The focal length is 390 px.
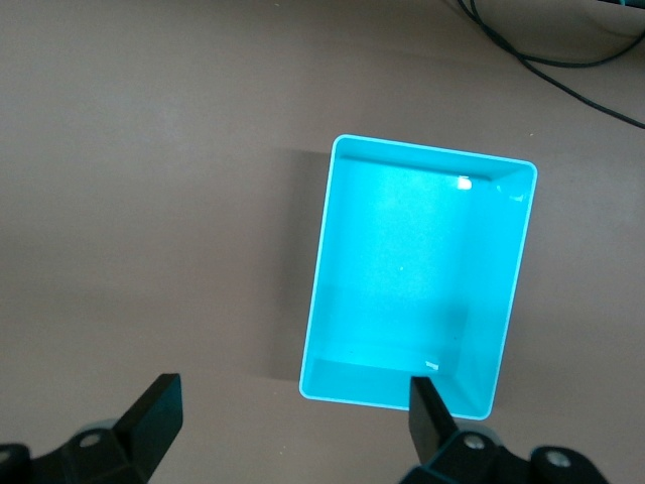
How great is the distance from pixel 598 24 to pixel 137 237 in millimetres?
710

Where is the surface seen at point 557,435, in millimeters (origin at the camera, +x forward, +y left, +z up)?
(591, -356, -293)

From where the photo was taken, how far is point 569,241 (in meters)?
0.563

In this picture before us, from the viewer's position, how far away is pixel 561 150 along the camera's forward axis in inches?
21.66

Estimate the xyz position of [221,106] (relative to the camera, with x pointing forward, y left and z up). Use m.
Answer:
(0.541, 0.144, 0.191)

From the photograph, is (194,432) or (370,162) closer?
(370,162)

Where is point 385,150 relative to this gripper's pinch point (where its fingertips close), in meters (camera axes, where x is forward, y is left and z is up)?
(0.308, -0.084, 0.172)

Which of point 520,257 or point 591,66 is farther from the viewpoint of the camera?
point 591,66

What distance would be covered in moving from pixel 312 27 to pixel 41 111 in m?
0.395

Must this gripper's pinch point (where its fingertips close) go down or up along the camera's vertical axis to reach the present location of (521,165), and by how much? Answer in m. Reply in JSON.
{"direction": "up", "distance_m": 0.150}

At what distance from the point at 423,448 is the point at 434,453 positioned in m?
0.012

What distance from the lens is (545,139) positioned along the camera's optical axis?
0.549 metres

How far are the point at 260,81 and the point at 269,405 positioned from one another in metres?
0.470

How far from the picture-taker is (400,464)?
0.593m

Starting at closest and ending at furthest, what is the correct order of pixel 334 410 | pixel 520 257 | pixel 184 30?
pixel 520 257, pixel 184 30, pixel 334 410

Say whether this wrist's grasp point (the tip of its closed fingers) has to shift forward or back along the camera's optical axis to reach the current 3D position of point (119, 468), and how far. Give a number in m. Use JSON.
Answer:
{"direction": "back", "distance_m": 0.071}

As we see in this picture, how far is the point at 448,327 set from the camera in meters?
0.571

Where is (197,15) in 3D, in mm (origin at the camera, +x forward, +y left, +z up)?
(529, 175, 312)

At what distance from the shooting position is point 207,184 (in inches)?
21.69

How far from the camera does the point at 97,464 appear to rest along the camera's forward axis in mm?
97

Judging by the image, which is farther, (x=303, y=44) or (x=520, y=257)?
(x=303, y=44)

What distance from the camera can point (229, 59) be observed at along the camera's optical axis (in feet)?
1.756

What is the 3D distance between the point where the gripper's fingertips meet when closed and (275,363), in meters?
0.434

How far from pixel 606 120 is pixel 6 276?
889mm

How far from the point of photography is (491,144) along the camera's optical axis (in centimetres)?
54.9

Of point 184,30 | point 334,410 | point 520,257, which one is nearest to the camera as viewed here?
point 520,257

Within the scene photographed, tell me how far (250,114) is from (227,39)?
0.105 metres
